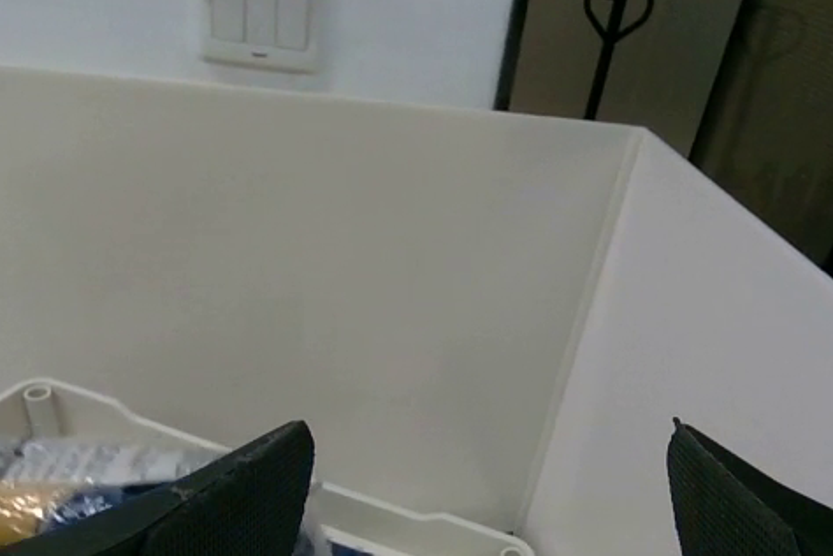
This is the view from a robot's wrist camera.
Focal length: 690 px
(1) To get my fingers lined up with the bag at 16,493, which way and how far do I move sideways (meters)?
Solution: 0.185 m to the left, approximately.
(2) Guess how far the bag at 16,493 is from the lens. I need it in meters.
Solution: Close to 0.261 m.
